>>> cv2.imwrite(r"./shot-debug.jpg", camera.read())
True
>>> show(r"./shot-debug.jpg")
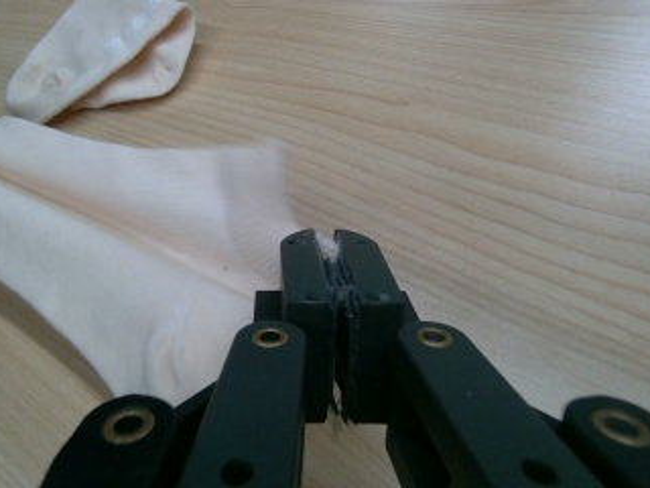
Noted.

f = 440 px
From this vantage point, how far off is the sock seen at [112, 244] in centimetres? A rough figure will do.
~15 cm
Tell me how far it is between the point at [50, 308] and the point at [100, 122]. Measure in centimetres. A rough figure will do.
~13 cm
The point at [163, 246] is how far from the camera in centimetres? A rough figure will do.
~15 cm
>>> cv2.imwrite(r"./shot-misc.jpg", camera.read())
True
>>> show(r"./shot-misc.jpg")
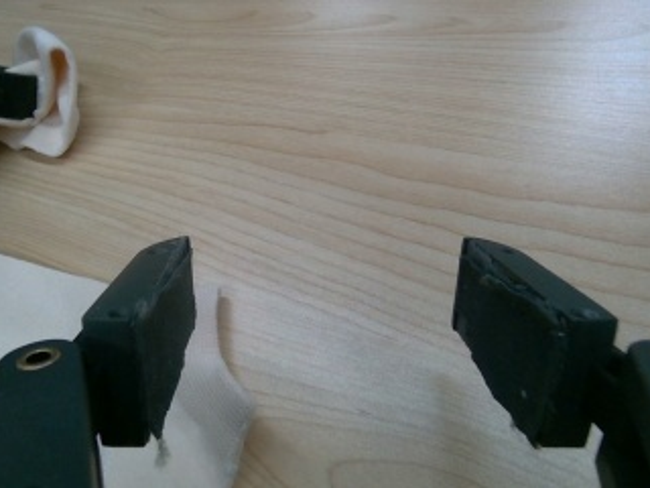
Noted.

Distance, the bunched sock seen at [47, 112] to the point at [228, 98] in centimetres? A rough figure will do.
~10 cm
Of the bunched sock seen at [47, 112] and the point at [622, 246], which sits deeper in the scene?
the bunched sock seen at [47, 112]
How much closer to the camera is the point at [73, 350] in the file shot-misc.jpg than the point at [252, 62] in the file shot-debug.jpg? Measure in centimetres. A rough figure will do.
18 cm
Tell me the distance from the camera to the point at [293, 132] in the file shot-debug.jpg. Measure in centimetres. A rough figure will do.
~21 cm
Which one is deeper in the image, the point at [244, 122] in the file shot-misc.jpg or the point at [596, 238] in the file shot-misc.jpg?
the point at [244, 122] in the file shot-misc.jpg
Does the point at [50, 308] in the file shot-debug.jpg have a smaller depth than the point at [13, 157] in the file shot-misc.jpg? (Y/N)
Y
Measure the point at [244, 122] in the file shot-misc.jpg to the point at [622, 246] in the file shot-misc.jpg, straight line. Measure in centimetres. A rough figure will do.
~16 cm
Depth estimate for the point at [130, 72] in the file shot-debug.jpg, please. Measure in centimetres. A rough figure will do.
~24 cm
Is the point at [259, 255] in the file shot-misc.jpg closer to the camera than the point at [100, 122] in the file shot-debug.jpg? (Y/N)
Y
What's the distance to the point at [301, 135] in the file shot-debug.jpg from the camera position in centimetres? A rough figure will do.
~20 cm
